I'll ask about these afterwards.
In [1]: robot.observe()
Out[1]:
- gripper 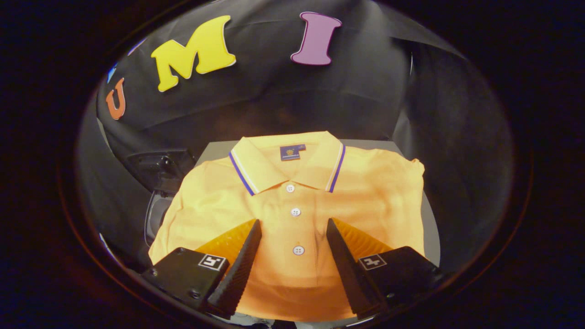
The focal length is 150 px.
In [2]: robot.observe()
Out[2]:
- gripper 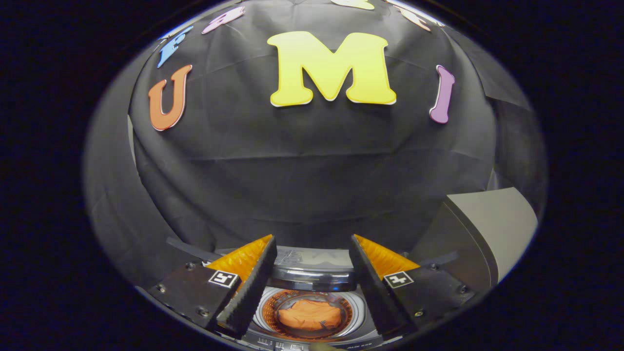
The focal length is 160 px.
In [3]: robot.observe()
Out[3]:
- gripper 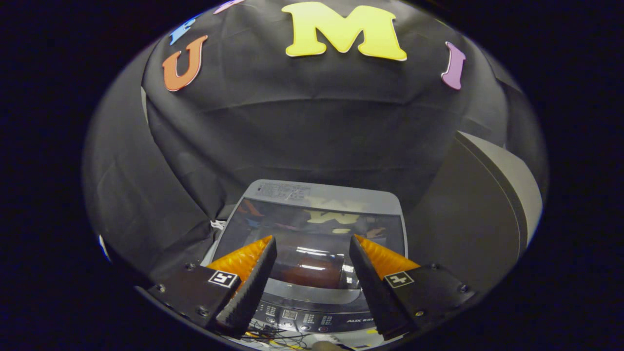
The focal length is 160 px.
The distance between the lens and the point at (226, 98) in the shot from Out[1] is 457 mm.
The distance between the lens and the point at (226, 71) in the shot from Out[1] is 357 mm.
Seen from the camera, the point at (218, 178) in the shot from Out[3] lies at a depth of 786 mm.
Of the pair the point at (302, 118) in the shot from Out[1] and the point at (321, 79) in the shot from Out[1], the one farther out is the point at (302, 118) in the shot from Out[1].
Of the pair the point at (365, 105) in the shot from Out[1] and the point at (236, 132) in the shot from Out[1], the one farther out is the point at (236, 132) in the shot from Out[1].
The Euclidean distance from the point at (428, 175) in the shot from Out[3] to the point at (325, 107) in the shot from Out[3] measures 649 mm.
